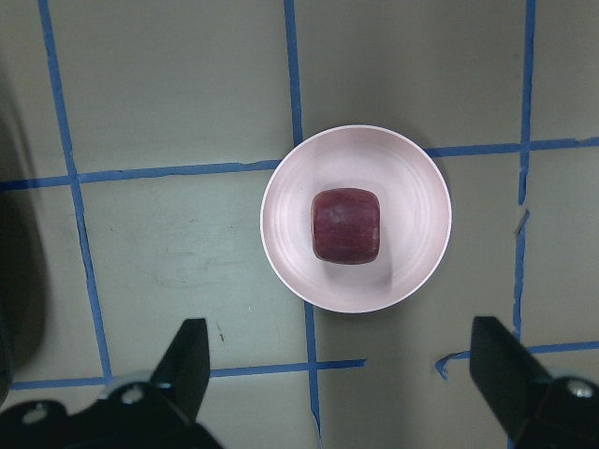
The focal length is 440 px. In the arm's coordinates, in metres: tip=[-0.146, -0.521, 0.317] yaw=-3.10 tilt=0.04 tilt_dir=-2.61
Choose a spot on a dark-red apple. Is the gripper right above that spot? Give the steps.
Dark-red apple: pixel (346, 225)
Spot straight below the gripper: (315, 215)
Error right in the image ≈ 0.028 m
Error up in the image ≈ -0.008 m
Image right, in the arm's axes = (cos(yaw), sin(yaw)) = (cos(-3.10), sin(-3.10)) = (-0.999, -0.042)
Image up, in the arm's axes = (-sin(yaw), cos(yaw)) = (0.042, -0.999)
Move = error right × image right + error up × image up = 0.028 × (-0.999, -0.042) + (-0.008) × (0.042, -0.999) = (-0.028, 0.007) m
Target = tip + move = (-0.146, -0.521) + (-0.028, 0.007) = (-0.174, -0.514) m
Length of the move = √((-0.028)² + 0.007²) = 0.029 m
Lined up (within 0.02 m)? 0.029 ≥ 0.02, so no
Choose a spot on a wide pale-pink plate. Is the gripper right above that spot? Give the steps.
Wide pale-pink plate: pixel (416, 225)
Spot straight below the gripper: (315, 215)
Error right in the image ≈ 0.110 m
Error up in the image ≈ -0.025 m
Image right, in the arm's axes = (cos(yaw), sin(yaw)) = (cos(-3.10), sin(-3.10)) = (-0.999, -0.042)
Image up, in the arm's axes = (-sin(yaw), cos(yaw)) = (0.042, -0.999)
Move = error right × image right + error up × image up = 0.110 × (-0.999, -0.042) + (-0.025) × (0.042, -0.999) = (-0.111, 0.020) m
Target = tip + move = (-0.146, -0.521) + (-0.111, 0.020) = (-0.257, -0.501) m
Length of the move = √((-0.111)² + 0.020²) = 0.113 m
Lined up (within 0.02 m)? 0.113 ≥ 0.02, so no
